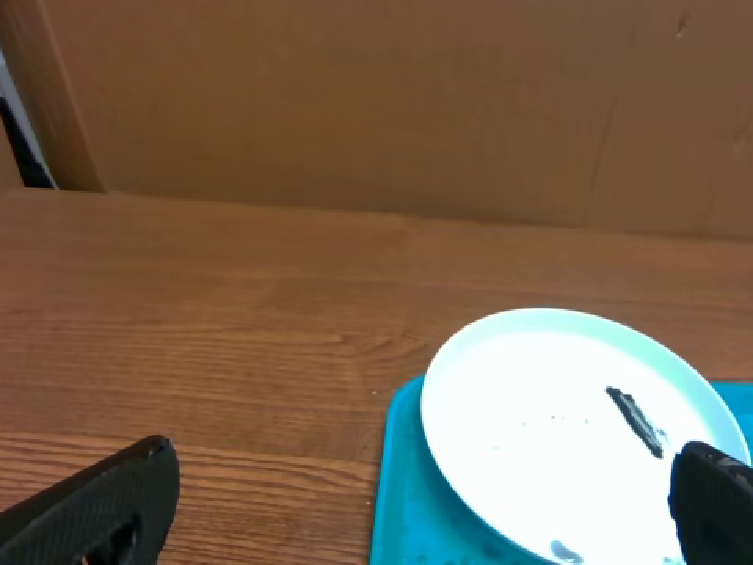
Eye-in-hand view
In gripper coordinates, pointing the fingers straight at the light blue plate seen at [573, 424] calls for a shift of 9 centimetres right and 14 centimetres down.
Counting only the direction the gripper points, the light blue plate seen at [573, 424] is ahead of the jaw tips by 17 centimetres.
